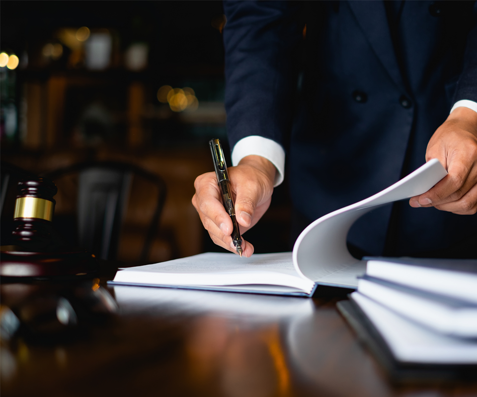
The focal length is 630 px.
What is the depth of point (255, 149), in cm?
93.6
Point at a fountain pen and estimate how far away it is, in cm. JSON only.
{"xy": [225, 190], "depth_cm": 79.0}
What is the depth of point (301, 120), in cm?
112.5
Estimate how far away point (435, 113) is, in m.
1.00
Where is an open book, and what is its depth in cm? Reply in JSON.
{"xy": [287, 268], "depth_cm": 72.3}
